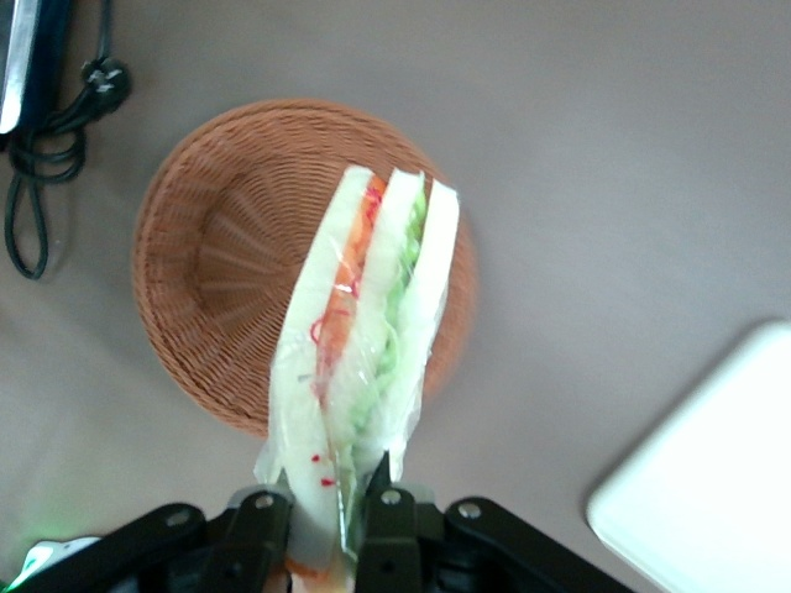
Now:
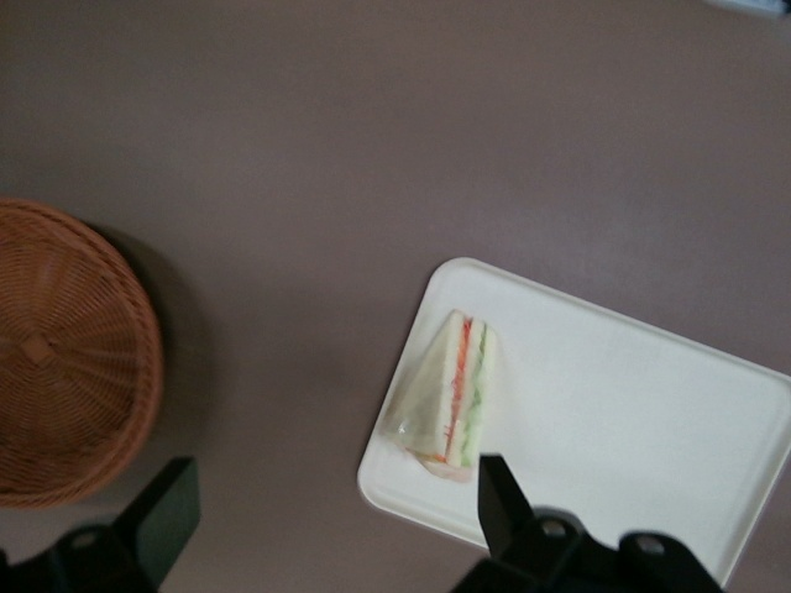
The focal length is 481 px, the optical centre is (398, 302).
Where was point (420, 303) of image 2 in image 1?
[731, 351]
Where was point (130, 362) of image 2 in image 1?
hidden
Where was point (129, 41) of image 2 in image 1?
out of view
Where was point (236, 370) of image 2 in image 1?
[503, 355]
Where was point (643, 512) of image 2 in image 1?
out of view
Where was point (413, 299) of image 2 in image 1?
[724, 344]
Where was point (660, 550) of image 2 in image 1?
on the gripper
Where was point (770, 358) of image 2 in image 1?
out of view
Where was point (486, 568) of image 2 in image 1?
on the gripper
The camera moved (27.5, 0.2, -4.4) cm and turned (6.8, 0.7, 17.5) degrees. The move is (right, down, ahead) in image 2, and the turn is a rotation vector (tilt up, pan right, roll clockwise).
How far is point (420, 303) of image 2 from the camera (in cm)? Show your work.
Match in image 1: (731, 351)
Lens distortion: small
Corrected for the turn = (731, 351) rotated by (-6.8, -0.7, -17.5) degrees = (733, 306)
Disparity in x = 733 − 420 = 313 px
Pixels from centre = 733 − 398 = 335 px
Depth = (focal length × move right − pixels from centre × move ahead) ÷ disparity = (481 × 27.5 − 335 × (-4.4)) ÷ 313 = (13227.5 − (-1474)) ÷ 313 = 14701.5 ÷ 313 = 47.0 cm
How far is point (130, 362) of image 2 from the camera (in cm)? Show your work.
Match in image 1: hidden, so can't triangulate
Depth by eye ≈ 47.6 cm
